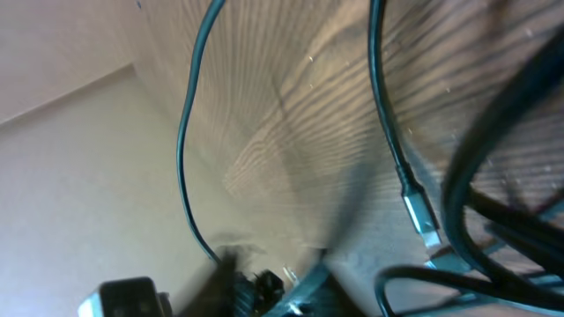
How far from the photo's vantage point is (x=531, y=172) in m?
0.102

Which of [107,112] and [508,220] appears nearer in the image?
[508,220]

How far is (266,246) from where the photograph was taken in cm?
78.7

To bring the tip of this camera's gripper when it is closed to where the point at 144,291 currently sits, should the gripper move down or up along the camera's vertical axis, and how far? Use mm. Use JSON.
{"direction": "down", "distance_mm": 67}

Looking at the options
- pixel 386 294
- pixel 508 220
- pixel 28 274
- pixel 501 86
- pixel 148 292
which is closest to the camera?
pixel 501 86

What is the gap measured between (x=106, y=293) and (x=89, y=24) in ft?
1.757

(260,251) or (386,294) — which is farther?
(260,251)

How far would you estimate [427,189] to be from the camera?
0.150m

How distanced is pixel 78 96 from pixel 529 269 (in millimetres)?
885

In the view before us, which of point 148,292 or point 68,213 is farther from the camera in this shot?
point 68,213

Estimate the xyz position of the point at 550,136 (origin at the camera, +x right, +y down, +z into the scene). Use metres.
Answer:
(0.087, -0.007, 0.091)

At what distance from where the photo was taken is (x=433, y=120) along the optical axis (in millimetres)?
121

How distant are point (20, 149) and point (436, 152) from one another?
913 millimetres

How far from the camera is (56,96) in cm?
66.2

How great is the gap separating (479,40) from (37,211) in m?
0.899

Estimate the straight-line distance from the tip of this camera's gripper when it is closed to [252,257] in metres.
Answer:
0.743

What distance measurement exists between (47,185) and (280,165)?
2.320ft

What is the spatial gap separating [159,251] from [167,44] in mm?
578

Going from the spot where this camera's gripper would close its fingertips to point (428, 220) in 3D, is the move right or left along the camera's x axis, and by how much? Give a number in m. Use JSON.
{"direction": "right", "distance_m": 0.075}

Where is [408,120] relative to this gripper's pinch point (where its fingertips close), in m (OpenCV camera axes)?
(0.060, -0.052, 0.037)

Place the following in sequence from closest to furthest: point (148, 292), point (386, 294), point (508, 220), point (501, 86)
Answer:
1. point (501, 86)
2. point (508, 220)
3. point (148, 292)
4. point (386, 294)

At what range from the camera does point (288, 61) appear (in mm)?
176

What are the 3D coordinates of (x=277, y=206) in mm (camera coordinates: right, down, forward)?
(-4, 73, 423)

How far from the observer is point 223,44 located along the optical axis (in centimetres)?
23.1

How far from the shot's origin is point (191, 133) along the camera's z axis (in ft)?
2.021

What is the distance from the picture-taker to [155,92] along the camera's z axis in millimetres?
670

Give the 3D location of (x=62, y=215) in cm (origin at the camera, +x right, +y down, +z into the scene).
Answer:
(-53.7, 14.4, 70.0)
